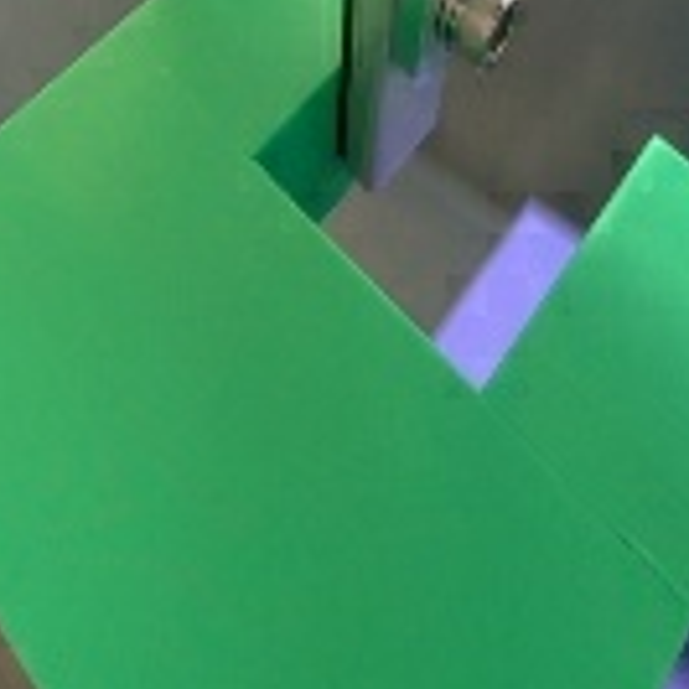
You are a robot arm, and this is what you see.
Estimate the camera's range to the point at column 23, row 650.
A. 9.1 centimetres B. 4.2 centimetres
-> A
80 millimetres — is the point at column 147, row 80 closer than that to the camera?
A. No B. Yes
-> A
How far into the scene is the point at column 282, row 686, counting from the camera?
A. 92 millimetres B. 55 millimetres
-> A
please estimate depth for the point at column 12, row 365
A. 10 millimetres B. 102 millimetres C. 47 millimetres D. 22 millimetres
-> B
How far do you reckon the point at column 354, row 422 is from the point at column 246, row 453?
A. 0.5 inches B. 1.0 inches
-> A
